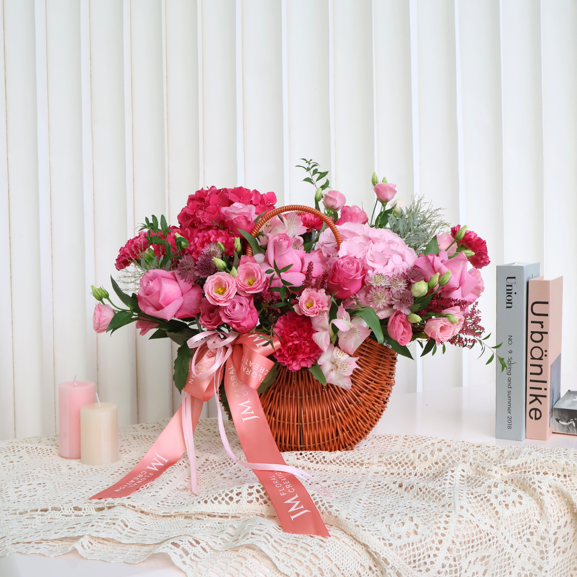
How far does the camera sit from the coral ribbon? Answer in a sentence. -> It's 102.1 centimetres away.
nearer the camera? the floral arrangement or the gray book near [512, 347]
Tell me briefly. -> Going with the floral arrangement.
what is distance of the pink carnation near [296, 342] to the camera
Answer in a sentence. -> It's about 99.9 centimetres away.
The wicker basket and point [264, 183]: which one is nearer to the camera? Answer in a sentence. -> I'd say the wicker basket.
